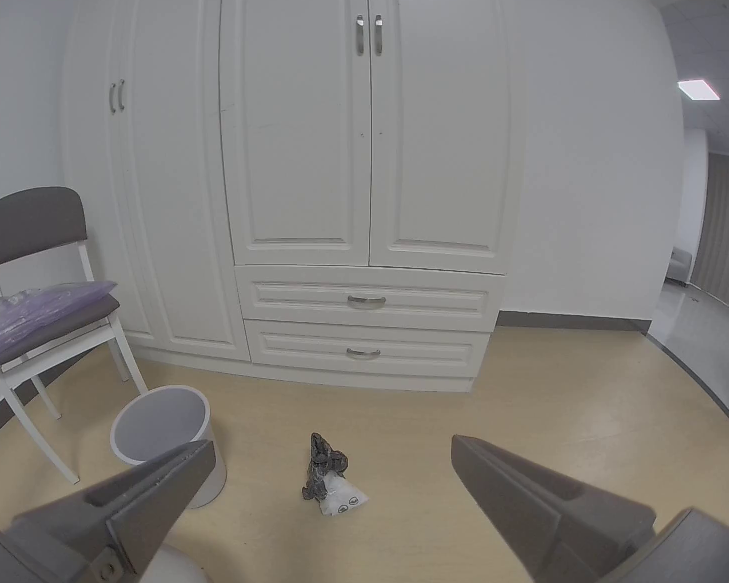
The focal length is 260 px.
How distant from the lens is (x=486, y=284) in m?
0.715

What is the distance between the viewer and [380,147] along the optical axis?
60.0 cm

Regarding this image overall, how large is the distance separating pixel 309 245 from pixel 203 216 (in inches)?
13.10

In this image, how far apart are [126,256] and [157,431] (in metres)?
0.646

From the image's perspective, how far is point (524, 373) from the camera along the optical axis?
3.265ft

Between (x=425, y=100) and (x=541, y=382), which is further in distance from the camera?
(x=541, y=382)

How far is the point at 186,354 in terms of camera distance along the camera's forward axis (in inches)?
33.83

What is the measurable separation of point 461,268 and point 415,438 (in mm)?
503

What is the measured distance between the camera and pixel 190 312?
781mm

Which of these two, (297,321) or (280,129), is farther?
(297,321)

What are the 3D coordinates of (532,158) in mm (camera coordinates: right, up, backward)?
(799, 629, -1063)

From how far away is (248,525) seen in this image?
0.400 meters

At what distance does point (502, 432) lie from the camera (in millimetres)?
711

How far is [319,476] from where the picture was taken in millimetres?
464

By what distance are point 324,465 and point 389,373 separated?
419 mm

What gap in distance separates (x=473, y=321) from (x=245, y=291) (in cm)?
70.0

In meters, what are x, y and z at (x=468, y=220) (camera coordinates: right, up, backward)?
(0.275, 0.186, -0.661)

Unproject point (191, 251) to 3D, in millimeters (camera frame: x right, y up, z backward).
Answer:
(-534, 136, -697)

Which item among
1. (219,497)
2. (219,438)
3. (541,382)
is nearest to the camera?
(219,497)

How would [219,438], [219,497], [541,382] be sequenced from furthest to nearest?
[541,382]
[219,438]
[219,497]

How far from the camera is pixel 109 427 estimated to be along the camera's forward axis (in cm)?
53.2

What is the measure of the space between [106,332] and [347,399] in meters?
0.754

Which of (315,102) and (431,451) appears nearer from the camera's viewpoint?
(315,102)
